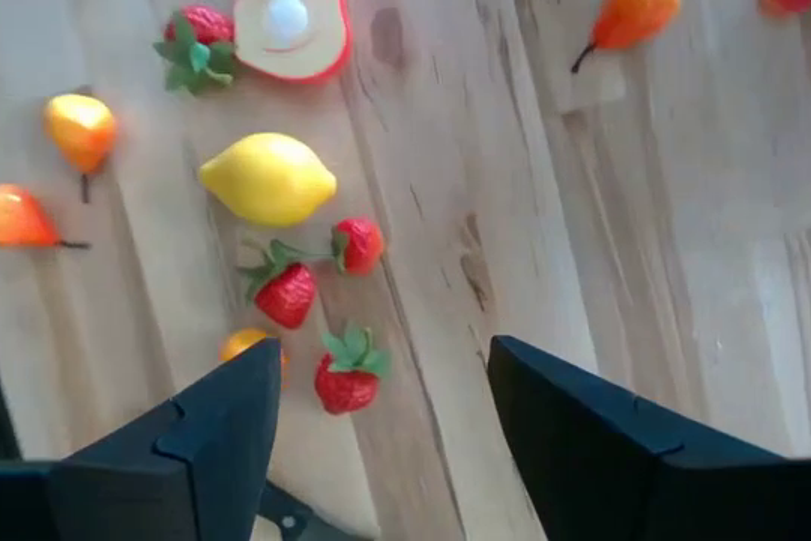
Prompt: How wide is the lemon seen at (269, 179) from the gripper's point of view? Use a full sentence.
Response: The breadth of the lemon seen at (269, 179) is about 4.5 cm.

Prompt: I'm about to grab the scattered fruit seen at (353, 367). How wide is it? Tell me briefly.
Response: The scattered fruit seen at (353, 367) measures 3.1 cm across.

Prompt: Depth of the knife seen at (275, 502) from the viewer? Use a full sentence.
Response: The knife seen at (275, 502) appears at a camera distance of 25.1 cm.

Prompt: Find the distance between the lemon seen at (269, 179) and the knife seen at (275, 502). Use a full sentence.
Response: The lemon seen at (269, 179) and the knife seen at (275, 502) sit about 16.5 cm from each other.

